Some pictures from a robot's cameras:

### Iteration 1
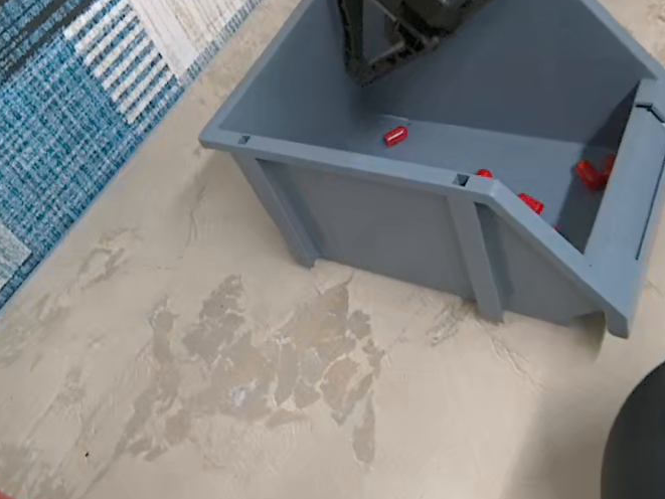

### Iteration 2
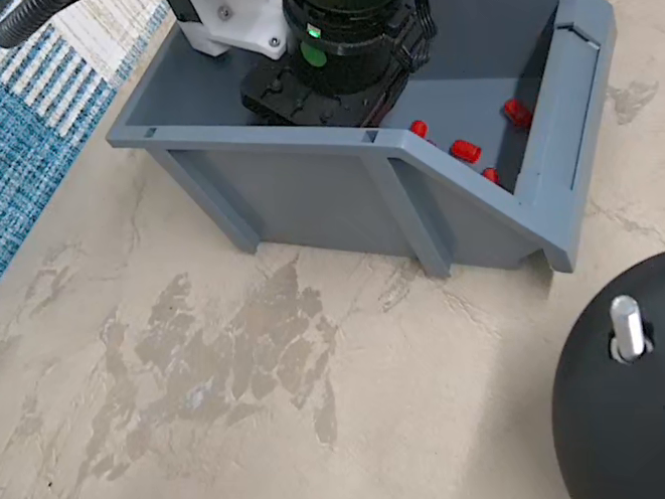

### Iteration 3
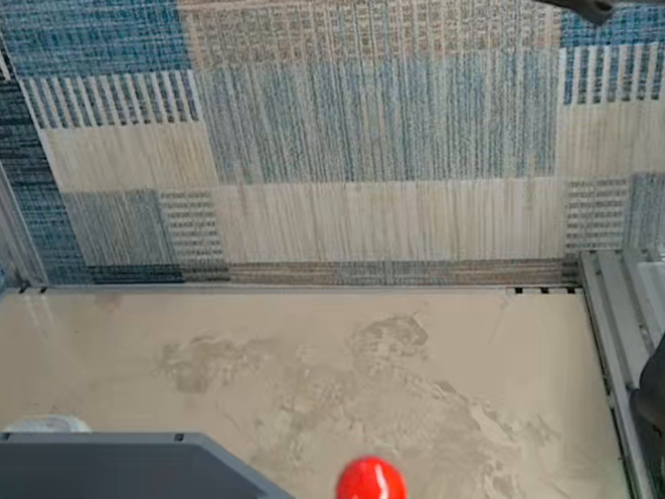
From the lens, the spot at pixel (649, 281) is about 727 mm away.
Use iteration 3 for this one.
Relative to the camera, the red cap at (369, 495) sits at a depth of 92 mm.
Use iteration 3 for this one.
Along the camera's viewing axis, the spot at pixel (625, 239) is 756 mm out.
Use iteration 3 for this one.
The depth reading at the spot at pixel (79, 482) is 552 mm.
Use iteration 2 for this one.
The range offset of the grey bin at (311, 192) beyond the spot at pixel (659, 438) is 165 mm.
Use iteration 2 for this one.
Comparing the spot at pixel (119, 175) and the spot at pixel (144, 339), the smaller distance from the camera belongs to the spot at pixel (144, 339).
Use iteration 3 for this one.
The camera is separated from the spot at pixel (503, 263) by 806 mm.
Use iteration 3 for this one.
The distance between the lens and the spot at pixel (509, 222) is 773 mm.
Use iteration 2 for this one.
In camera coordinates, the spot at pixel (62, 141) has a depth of 632 mm.
